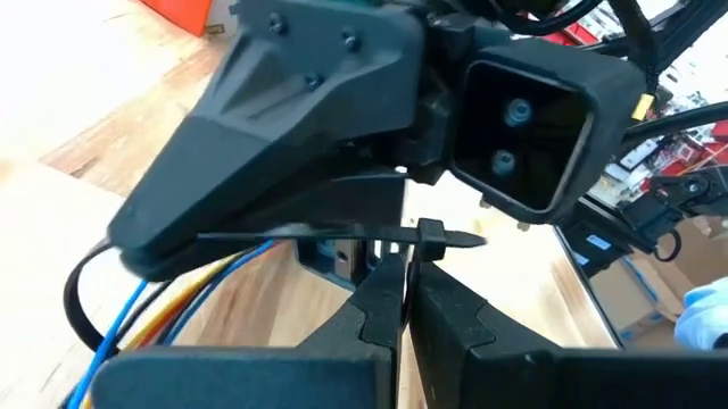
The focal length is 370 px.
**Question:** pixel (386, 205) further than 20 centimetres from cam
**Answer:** nope

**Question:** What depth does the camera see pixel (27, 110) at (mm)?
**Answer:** It's about 193 millimetres away.

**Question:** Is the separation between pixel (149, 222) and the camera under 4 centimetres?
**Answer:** nope

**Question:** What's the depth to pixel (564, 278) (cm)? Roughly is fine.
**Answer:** 39 centimetres.

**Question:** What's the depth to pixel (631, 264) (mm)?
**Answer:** Roughly 2638 millimetres.

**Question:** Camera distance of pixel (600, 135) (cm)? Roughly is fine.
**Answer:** 10 centimetres, roughly.

